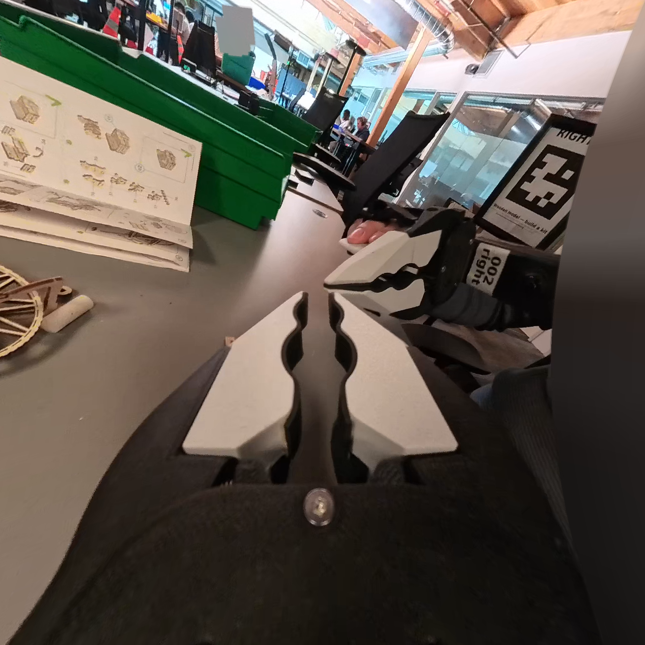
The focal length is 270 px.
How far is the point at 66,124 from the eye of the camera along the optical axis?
236 mm

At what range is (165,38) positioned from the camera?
3845mm

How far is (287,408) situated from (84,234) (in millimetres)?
239

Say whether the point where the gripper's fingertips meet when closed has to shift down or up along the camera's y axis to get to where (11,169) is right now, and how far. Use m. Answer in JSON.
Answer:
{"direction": "up", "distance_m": 0.114}

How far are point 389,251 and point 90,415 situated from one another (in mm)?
185

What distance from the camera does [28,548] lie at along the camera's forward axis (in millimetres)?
96

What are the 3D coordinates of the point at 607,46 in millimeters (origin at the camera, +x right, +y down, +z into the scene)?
(3224, -3121, 3064)

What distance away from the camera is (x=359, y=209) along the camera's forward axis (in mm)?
1081

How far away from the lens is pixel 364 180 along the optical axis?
119.3cm

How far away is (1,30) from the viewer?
0.241 meters

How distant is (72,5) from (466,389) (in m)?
5.117

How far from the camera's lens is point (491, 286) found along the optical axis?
231mm

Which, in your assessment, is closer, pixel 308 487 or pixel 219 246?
pixel 308 487

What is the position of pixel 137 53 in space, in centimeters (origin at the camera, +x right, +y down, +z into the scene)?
(-27.3, -39.7, 40.0)

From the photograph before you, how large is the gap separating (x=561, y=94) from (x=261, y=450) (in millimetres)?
5374

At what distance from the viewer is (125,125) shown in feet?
0.831

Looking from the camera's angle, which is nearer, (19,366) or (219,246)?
(19,366)

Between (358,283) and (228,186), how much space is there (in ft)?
0.859

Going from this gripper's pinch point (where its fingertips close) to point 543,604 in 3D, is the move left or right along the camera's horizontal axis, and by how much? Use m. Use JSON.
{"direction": "right", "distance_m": 0.032}

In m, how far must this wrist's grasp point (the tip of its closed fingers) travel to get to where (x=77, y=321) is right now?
0.152

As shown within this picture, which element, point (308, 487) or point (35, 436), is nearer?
point (308, 487)

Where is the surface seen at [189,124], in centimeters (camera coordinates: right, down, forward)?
(-14.3, -21.3, 29.0)

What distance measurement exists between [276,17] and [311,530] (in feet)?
24.182

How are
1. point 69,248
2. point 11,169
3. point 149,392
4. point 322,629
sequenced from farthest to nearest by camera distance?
point 11,169, point 69,248, point 149,392, point 322,629

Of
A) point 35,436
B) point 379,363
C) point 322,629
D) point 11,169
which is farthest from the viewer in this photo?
point 11,169

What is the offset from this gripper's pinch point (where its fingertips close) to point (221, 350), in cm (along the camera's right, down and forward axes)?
(-3.5, 2.5, -5.9)

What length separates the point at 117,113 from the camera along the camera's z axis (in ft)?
0.816
